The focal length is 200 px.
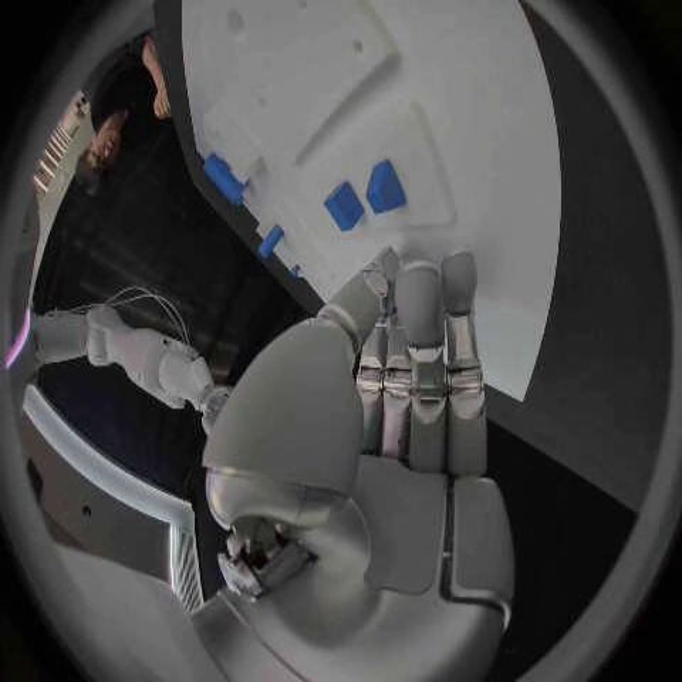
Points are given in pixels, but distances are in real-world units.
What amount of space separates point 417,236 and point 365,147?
56mm

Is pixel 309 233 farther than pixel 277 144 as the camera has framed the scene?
Yes

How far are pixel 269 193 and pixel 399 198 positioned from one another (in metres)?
0.18

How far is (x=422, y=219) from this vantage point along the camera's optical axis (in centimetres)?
9.2

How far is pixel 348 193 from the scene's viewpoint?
0.357 feet

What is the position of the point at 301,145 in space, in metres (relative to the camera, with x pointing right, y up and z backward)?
(-0.028, 0.105, -0.101)

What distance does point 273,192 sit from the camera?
0.609 ft

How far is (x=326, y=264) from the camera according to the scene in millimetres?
247

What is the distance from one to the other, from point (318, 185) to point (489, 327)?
157mm

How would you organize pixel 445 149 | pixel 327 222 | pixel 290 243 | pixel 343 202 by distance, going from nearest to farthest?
1. pixel 445 149
2. pixel 343 202
3. pixel 327 222
4. pixel 290 243

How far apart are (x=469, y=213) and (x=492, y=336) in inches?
3.33

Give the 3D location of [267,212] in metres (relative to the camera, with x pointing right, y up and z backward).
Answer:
(-0.108, 0.146, -0.236)

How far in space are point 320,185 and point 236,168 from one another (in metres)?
0.11

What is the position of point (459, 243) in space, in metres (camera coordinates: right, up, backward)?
(0.066, 0.045, -0.093)

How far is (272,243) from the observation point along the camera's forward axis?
0.22 metres

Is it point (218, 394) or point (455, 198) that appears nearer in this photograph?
point (455, 198)

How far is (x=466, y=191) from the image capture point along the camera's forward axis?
6.9 centimetres

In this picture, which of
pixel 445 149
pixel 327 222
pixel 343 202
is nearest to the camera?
pixel 445 149

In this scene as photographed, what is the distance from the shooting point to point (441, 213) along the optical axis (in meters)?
0.08

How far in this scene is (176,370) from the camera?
28.7 cm

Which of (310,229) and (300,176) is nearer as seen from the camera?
(300,176)

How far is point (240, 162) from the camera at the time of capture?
0.14 m

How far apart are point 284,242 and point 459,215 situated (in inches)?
8.91
